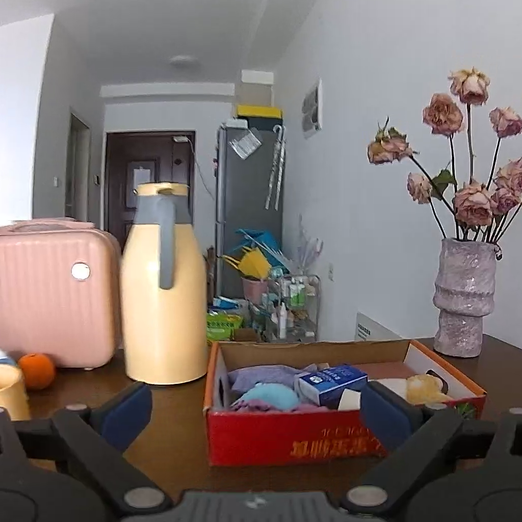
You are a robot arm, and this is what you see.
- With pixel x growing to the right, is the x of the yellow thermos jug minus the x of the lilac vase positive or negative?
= negative
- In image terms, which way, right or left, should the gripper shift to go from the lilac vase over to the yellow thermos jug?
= left
